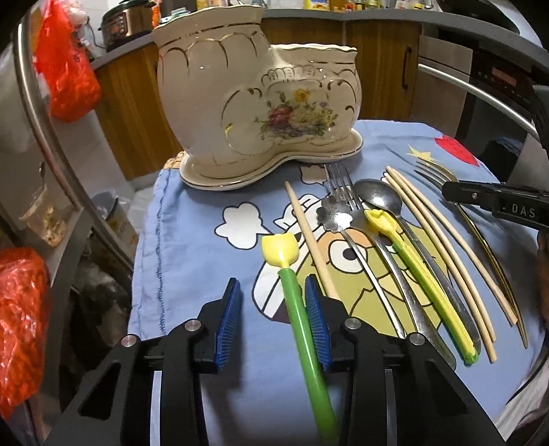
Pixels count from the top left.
Which is the more faraway one, the point at [322, 240] or the point at [101, 139]?
point at [101, 139]
what depth is the point at [366, 363] at
Give it in cm. Roughly is fine. Just the number.
5
Judging by depth only, is the blue cloth at [188, 222] nearer to the viewer than the ceramic holder at [259, 111]?
No.
